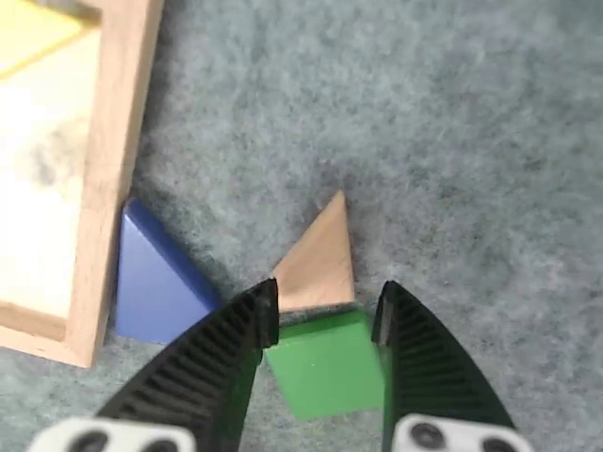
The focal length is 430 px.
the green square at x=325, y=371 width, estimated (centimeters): 3.5
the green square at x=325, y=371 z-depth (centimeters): 14.0
